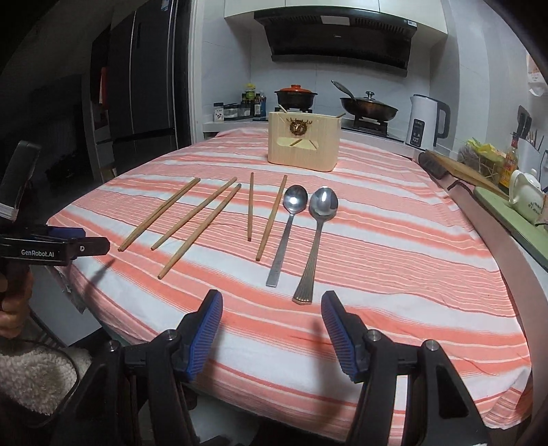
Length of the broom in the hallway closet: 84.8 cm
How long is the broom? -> The broom is 84.8 cm long.
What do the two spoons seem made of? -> shiny metal
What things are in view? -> spoons, thin sticks, striped cloth, cream box, pot, pan, kettle
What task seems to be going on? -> picking up or sorting utensils
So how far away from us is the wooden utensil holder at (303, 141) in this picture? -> The camera is 0.399 meters from the wooden utensil holder at (303, 141).
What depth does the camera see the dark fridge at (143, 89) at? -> It's 0.825 meters away.
